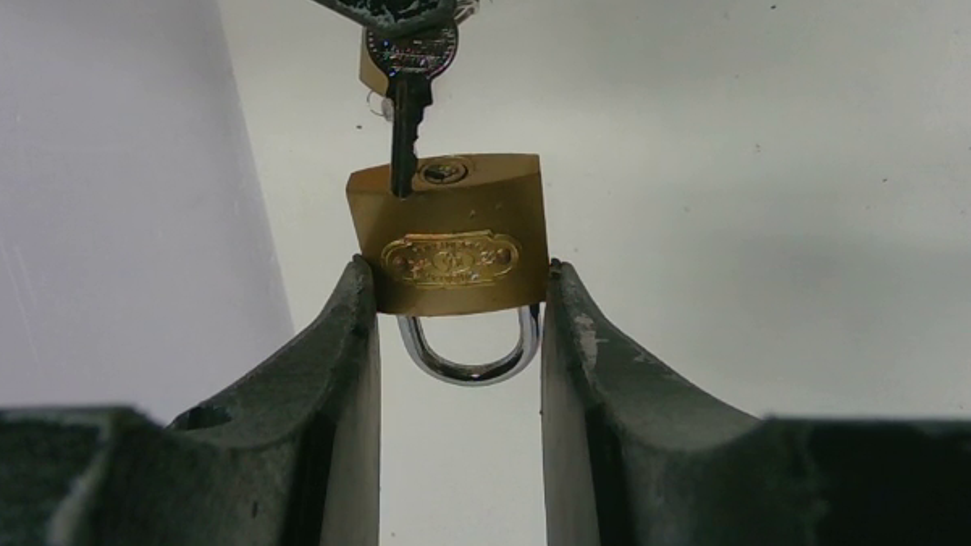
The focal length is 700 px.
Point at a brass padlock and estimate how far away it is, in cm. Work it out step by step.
Position in the image: (449, 241)
Edge pixels: (358, 244), (545, 227)
Apparent span = √((545 − 358)² + (244 − 227)²) = 188 px
Real span ≈ 3.6 cm
Depth = focal length × real span / apparent span = 700 × 3.6 / 188 = 13.4 cm
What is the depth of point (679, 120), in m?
0.361
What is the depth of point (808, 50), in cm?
30.5
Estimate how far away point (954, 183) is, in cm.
27.7
